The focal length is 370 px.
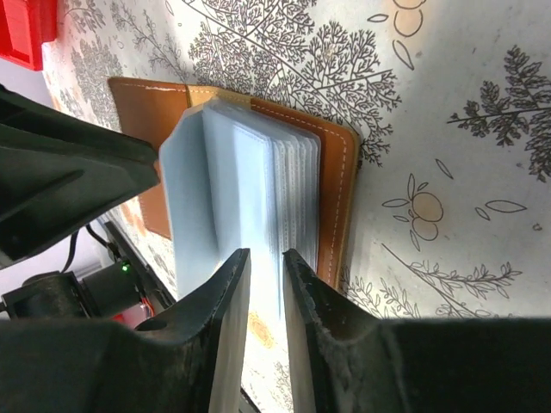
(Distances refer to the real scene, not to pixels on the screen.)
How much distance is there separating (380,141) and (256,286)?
8.7 centimetres

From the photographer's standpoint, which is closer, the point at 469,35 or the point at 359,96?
the point at 469,35

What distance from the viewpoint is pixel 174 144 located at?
0.526 ft

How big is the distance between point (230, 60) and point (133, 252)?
38.8 cm

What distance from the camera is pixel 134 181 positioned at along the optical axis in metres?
0.186

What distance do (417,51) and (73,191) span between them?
0.160m

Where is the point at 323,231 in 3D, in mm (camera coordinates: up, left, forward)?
(-10, -19, 148)

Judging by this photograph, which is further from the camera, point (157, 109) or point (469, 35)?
point (157, 109)

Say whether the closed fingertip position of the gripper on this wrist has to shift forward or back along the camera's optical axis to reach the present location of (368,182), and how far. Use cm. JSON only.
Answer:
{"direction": "back", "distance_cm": 2.1}

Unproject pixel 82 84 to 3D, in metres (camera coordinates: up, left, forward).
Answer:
(0.124, 0.197, 0.373)

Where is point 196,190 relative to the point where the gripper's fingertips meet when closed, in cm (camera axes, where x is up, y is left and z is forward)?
(2.8, 3.4, 3.0)

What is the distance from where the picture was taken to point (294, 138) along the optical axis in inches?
5.16

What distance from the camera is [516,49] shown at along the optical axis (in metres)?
0.081

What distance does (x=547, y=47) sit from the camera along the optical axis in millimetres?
77

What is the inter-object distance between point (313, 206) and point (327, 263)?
27mm

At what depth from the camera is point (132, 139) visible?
0.660 ft

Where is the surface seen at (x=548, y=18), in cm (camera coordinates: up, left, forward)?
(3.8, -5.5, 7.5)

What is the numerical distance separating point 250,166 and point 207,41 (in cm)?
7.0

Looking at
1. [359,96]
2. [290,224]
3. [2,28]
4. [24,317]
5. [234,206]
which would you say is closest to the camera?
[359,96]

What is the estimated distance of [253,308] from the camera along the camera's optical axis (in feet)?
0.798

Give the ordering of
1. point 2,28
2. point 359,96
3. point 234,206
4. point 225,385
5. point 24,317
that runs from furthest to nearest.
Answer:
point 24,317 → point 2,28 → point 234,206 → point 359,96 → point 225,385

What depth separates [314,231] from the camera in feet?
0.487

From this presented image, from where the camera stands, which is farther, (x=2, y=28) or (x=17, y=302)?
(x=17, y=302)

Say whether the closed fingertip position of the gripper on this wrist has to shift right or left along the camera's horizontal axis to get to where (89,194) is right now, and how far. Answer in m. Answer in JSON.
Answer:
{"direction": "left", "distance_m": 0.088}

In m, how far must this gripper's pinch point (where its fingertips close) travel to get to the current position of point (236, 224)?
0.028

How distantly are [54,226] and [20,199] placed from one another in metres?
0.021

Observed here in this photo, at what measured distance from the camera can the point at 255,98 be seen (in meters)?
0.157
